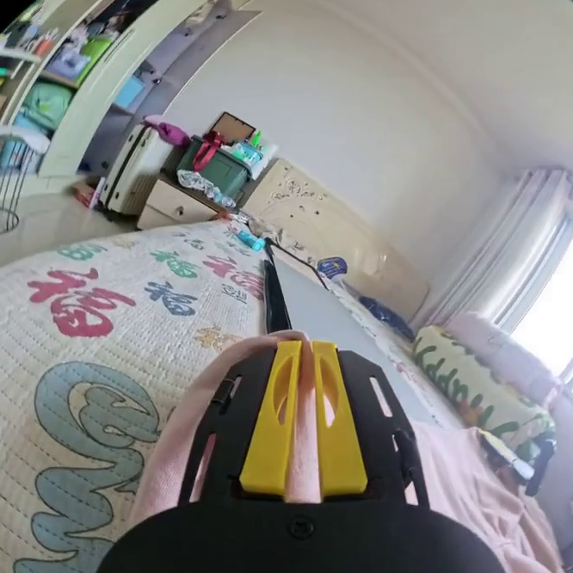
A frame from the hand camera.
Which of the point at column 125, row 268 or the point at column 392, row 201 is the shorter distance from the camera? The point at column 125, row 268.
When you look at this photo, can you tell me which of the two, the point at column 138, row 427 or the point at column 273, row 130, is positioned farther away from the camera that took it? The point at column 273, row 130.
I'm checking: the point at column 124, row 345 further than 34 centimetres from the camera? No.
